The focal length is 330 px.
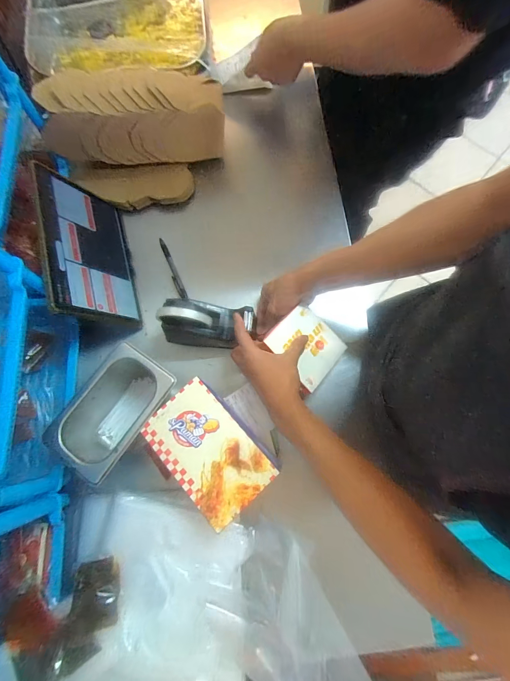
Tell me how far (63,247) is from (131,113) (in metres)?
0.269

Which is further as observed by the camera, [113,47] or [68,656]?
[113,47]

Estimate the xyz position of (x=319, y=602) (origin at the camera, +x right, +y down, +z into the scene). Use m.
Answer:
(0.094, 0.385, 0.484)

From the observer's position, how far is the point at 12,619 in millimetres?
436

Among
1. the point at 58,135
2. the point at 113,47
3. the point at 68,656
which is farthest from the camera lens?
the point at 113,47

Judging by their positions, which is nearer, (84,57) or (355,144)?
(355,144)

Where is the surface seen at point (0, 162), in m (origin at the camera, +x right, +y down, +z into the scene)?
(-0.375, -0.262, 0.485)

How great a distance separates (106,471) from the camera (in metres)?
0.451

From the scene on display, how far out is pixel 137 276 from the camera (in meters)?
0.632

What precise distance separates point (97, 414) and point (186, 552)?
0.253m

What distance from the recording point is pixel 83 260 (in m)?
0.530

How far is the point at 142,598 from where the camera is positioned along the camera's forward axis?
461 mm

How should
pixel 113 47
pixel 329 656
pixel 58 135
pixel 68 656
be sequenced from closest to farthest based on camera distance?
pixel 68 656 → pixel 329 656 → pixel 58 135 → pixel 113 47

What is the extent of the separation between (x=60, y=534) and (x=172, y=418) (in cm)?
23.1

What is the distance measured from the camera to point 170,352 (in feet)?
1.916

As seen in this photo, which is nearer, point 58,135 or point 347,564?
point 347,564

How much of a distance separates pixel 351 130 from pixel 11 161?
574mm

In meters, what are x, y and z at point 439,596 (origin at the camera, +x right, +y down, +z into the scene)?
(0.146, 0.201, 0.259)

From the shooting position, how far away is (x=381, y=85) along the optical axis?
0.542 metres

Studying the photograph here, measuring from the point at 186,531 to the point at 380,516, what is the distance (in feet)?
0.967

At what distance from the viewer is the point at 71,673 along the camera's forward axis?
42.1 cm

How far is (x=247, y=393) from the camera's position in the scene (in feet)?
1.717

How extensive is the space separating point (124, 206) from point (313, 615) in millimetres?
767
